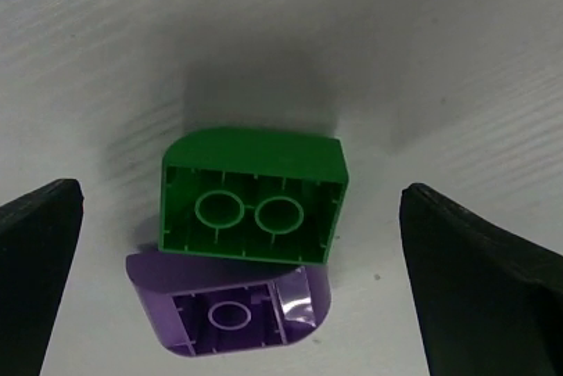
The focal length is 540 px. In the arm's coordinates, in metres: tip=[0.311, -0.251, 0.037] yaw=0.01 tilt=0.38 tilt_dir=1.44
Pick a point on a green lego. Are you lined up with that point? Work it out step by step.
Green lego: at (248, 193)
Going straight down, the gripper lands at: (236, 193)
Offset right in the picture: about 0.003 m
Offset up in the picture: about 0.004 m
Picture right, in the arm's axes = (cos(yaw), sin(yaw)) = (cos(0.01), sin(0.01)) = (1.000, 0.010)
Picture up, in the arm's axes = (-sin(yaw), cos(yaw)) = (-0.010, 1.000)
Move = offset right * picture right + offset up * picture up = 0.003 * (1.000, 0.010) + 0.004 * (-0.010, 1.000) = (0.003, 0.004) m
Target = tip + move = (0.311, -0.251) + (0.003, 0.004) = (0.314, -0.247) m
Distance to move = sqrt(0.003^2 + 0.004^2) = 0.005 m
Lined up (within 0.02 m)? 0.005 < 0.02, so yes
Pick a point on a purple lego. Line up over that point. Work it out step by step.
Purple lego: at (208, 304)
Going straight down, the gripper lands at: (236, 193)
Offset right in the picture: about -0.009 m
Offset up in the picture: about -0.040 m
Picture right, in the arm's axes = (cos(yaw), sin(yaw)) = (cos(0.01), sin(0.01)) = (1.000, 0.010)
Picture up, in the arm's axes = (-sin(yaw), cos(yaw)) = (-0.010, 1.000)
Move = offset right * picture right + offset up * picture up = -0.009 * (1.000, 0.010) + (-0.040) * (-0.010, 1.000) = (-0.009, -0.040) m
Target = tip + move = (0.311, -0.251) + (-0.009, -0.040) = (0.302, -0.291) m
Distance to move = sqrt((-0.009)^2 + (-0.040)^2) = 0.041 m
Lined up already (within 0.02 m)? 0.041 >= 0.02, so no
